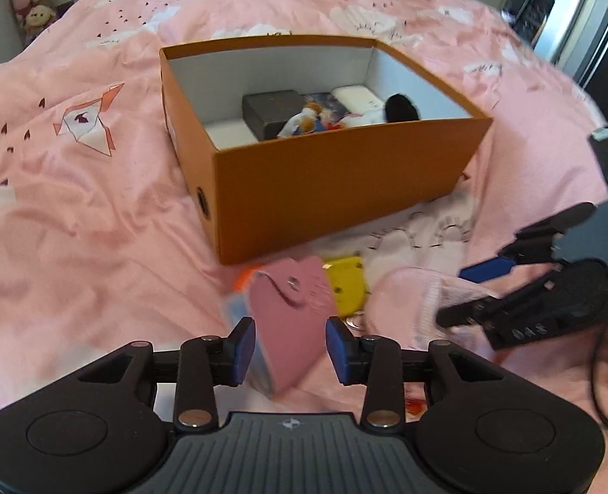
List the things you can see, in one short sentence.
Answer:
I can see an open box with small items in it, a pink flat item with a snap, a yellow item, a pink pouch-like item, printed bedding and two black grippers.
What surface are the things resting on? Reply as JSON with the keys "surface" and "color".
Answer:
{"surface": "bedding", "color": "pink"}
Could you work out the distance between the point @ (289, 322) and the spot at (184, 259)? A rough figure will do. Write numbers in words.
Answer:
One hundred four millimetres
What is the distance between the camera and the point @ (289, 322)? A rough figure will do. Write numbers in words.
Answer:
One hundred eighty-seven millimetres
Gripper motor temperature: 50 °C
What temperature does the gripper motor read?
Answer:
50 °C
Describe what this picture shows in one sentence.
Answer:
A black gripper is held over a bed with pink printed bedding, where an open orange-brown box holds several small items and a few pink and yellow things lie in front of it, with another robot arm reaching in from the right.
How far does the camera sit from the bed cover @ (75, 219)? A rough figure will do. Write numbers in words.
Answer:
Two hundred sixteen millimetres
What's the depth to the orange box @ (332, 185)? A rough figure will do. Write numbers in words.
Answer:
Two hundred fourteen millimetres
